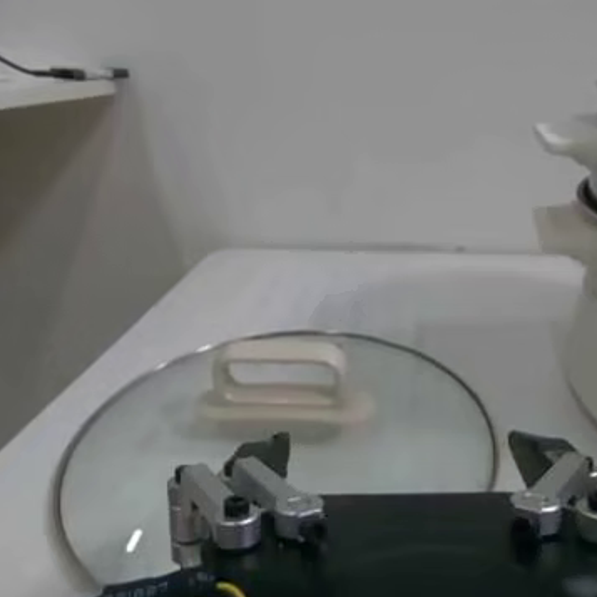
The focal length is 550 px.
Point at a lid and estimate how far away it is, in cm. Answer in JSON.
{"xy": [355, 417], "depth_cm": 35.1}
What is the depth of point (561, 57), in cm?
60.3
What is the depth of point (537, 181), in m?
0.66
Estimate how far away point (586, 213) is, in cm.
35.1
